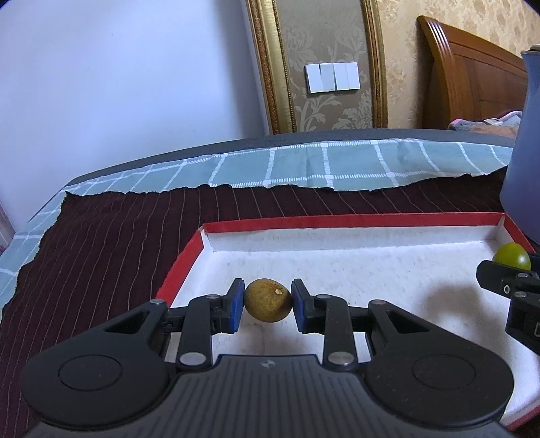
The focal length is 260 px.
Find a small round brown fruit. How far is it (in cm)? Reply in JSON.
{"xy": [267, 300], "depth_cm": 13.3}
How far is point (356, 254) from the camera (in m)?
0.216
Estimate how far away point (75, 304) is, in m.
0.217
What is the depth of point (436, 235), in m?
0.201
